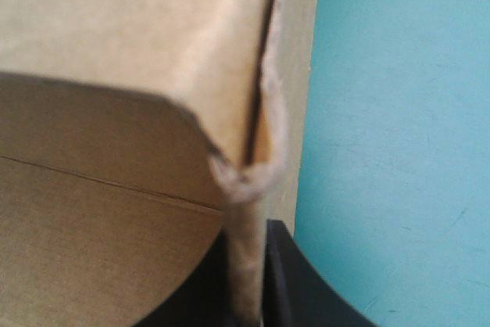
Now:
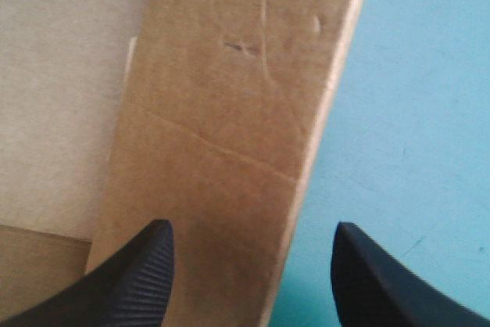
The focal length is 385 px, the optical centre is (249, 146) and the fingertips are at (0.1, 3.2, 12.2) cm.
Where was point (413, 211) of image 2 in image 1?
[450, 186]
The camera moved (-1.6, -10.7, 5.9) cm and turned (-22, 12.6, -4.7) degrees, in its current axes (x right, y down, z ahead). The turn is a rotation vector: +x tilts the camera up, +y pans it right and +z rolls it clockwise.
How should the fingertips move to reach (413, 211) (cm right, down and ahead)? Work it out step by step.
Same point in image 1: (450, 186)
Lens distortion: small
With the camera's turn undone = (450, 186) rotated by (22, -12.6, 4.7) degrees = (357, 50)
Shift in y = 50 − 211 = -161 px
Pixels from centre = 50 − 146 = -96 px
Depth = (focal length × move down − pixels from centre × move ahead) ÷ shift = (385 × (-10.7) − (-96) × 5.9) ÷ (-161) = (-4119.5 − (-566.4)) ÷ (-161) = -3553.1 ÷ (-161) = 22.1 cm
Right of the camera = (x − centre x) × depth ÷ focal length = (413 − 249) × 22.1 ÷ 385 = 9.4 cm
Down from the camera = (y − centre y) × depth ÷ focal length = (211 − 146) × 22.1 ÷ 385 = 3.7 cm
From the fingertips = (right, down, depth) − fingertips = (9.4, 3.7, 22.1) − (0.1, 3.2, 12.2) = (9.3, 0.5, 9.9) cm
Between the fingers? no
